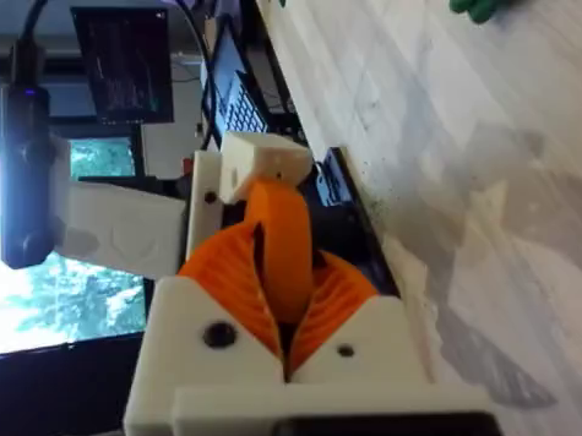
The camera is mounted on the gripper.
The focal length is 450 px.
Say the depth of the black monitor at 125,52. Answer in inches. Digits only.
72.8
